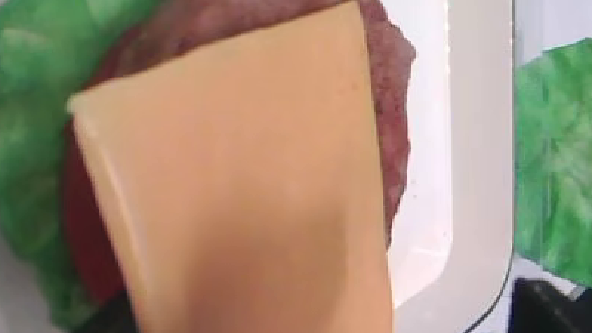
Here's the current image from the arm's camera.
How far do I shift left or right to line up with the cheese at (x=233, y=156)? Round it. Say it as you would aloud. Left by two centimetres
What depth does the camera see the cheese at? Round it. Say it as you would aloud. Twelve centimetres
